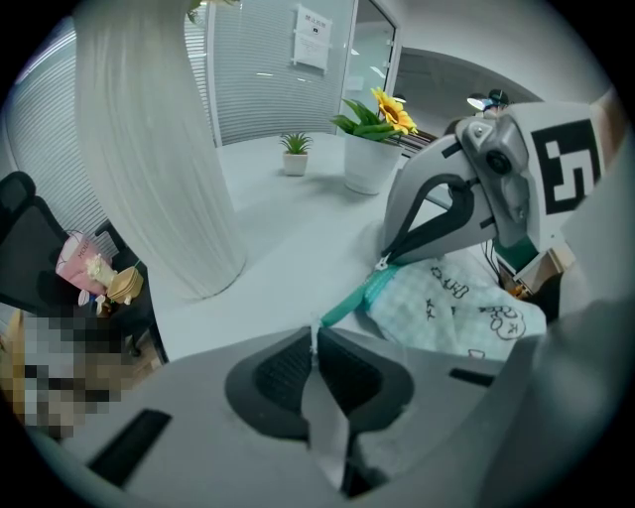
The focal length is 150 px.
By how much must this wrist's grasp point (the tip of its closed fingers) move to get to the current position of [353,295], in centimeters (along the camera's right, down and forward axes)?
(2.1, -2.1, 0.2)

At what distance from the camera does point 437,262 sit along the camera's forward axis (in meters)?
0.117

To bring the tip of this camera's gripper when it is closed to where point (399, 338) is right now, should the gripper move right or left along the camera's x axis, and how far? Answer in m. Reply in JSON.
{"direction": "right", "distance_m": 0.052}

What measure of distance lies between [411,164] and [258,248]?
0.159 metres

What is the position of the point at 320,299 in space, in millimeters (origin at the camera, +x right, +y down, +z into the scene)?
(4, 38, 124)

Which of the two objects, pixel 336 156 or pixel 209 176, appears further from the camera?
pixel 336 156

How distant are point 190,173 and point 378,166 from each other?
246 millimetres

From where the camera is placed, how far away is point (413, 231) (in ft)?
0.413

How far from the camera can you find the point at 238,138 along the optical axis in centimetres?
73.5

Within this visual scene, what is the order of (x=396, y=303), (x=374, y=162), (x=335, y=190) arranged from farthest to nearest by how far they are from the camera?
(x=335, y=190) → (x=374, y=162) → (x=396, y=303)

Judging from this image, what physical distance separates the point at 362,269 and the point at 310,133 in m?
1.054

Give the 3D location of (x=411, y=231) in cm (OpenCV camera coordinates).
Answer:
(9.0, -2.1, 12.8)

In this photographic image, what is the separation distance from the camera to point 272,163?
349mm

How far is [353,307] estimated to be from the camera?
10.8 centimetres

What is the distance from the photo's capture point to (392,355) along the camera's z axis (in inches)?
2.42

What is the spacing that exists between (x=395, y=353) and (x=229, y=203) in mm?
151

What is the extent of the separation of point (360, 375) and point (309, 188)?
0.893ft

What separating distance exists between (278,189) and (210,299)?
0.209 meters

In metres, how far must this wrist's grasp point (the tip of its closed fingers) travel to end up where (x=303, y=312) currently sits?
0.021

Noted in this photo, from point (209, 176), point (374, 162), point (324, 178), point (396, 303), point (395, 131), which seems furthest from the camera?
point (324, 178)

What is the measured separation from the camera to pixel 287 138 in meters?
0.260

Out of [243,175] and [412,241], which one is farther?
[243,175]

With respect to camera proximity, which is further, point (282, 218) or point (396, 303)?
point (282, 218)

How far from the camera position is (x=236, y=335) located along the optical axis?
0.097 meters

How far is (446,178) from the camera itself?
0.260 ft

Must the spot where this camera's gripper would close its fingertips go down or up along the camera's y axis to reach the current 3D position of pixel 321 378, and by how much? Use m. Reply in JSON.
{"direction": "down", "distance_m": 0.041}

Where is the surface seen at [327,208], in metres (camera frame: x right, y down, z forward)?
(0.017, -0.068, 0.218)
